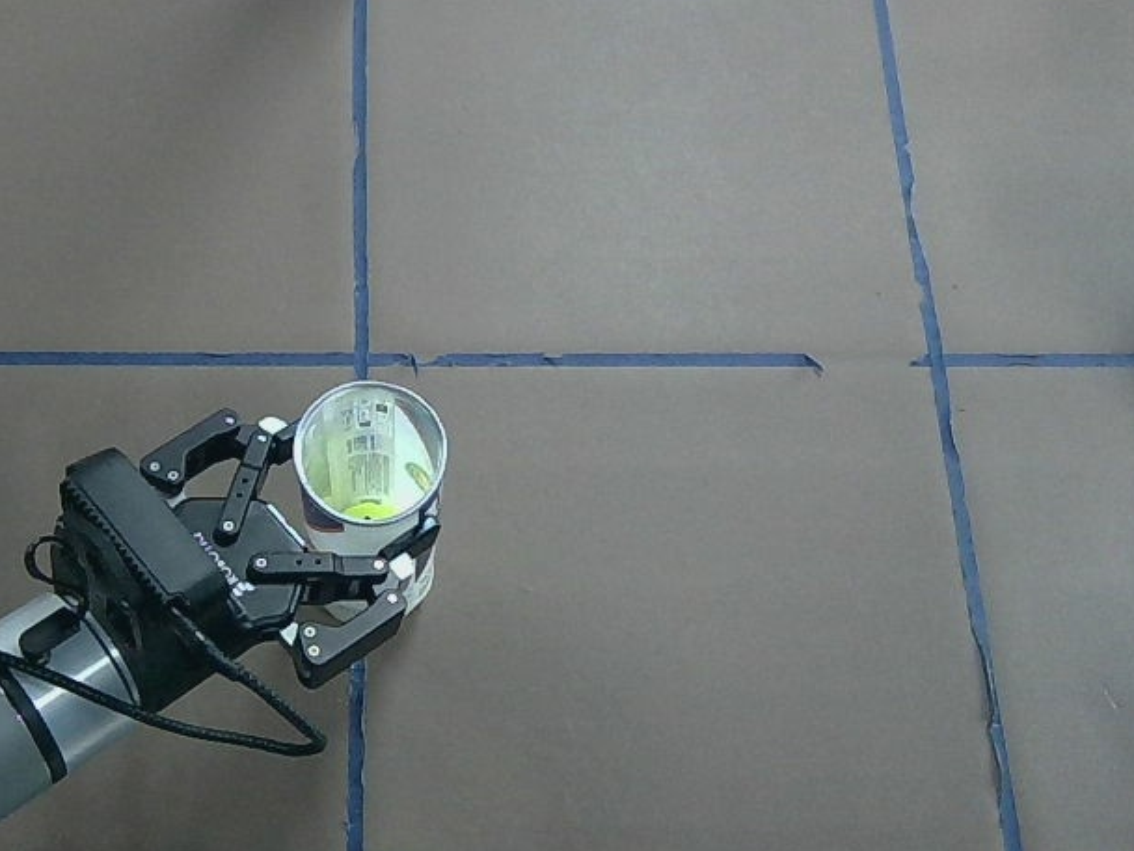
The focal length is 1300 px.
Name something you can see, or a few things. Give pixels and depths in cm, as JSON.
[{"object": "clear plastic tennis ball can", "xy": [360, 447], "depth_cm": 71.7}]
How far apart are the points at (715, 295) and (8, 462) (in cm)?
50.1
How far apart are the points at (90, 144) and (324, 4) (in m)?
0.214
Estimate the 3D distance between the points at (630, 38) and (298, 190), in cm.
28.6
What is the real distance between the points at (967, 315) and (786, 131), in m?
0.192
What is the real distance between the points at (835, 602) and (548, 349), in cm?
25.4
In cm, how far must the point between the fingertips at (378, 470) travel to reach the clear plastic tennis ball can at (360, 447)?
4.2
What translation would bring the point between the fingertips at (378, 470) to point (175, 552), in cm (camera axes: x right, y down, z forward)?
-8.1, 3.8, -15.0
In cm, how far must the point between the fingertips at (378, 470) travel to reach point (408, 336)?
24.5
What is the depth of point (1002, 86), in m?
0.981
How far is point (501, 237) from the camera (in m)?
0.932
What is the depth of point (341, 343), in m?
0.903
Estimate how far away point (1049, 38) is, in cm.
99.3
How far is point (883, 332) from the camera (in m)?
0.906
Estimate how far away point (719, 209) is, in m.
0.941
